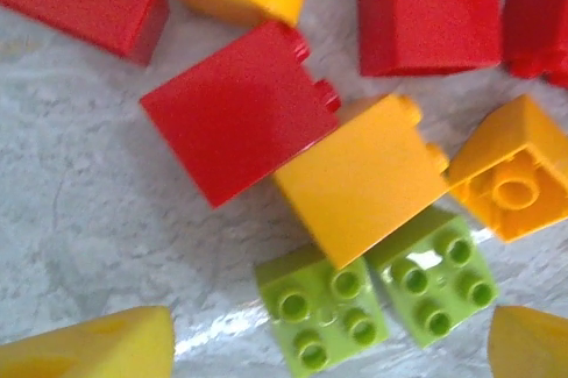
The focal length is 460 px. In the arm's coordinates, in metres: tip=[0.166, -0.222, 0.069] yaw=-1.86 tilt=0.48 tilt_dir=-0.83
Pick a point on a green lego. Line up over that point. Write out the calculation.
Green lego: at (433, 272)
Going straight down, the gripper lands at: (296, 278)
Gap right in the picture ≈ 0.042 m
Gap up in the picture ≈ -0.002 m
Picture right, in the arm's axes = (cos(yaw), sin(yaw)) = (cos(-1.86), sin(-1.86)) = (-0.285, -0.958)
Picture up, in the arm's axes = (-sin(yaw), cos(yaw)) = (0.958, -0.285)
Move = gap right · picture right + gap up · picture up = 0.042 · (-0.285, -0.958) + (-0.002) · (0.958, -0.285) = (-0.014, -0.040) m
Target = tip + move = (0.166, -0.222) + (-0.014, -0.040) = (0.152, -0.262) m
Distance to move = √((-0.014)² + (-0.040)²) = 0.042 m
Lined up to begin with (within 0.02 m)? 0.042 ≥ 0.02, so no
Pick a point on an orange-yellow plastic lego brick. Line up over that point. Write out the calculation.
Orange-yellow plastic lego brick: at (517, 173)
Going straight down, the gripper lands at: (296, 278)
Gap right in the picture ≈ 0.069 m
Gap up in the picture ≈ 0.028 m
Picture right, in the arm's axes = (cos(yaw), sin(yaw)) = (cos(-1.86), sin(-1.86)) = (-0.285, -0.958)
Picture up, in the arm's axes = (-sin(yaw), cos(yaw)) = (0.958, -0.285)
Move = gap right · picture right + gap up · picture up = 0.069 · (-0.285, -0.958) + 0.028 · (0.958, -0.285) = (0.007, -0.074) m
Target = tip + move = (0.166, -0.222) + (0.007, -0.074) = (0.173, -0.296) m
Distance to move = √(0.007² + (-0.074)²) = 0.074 m
Lined up to begin with (within 0.02 m)? 0.074 ≥ 0.02, so no
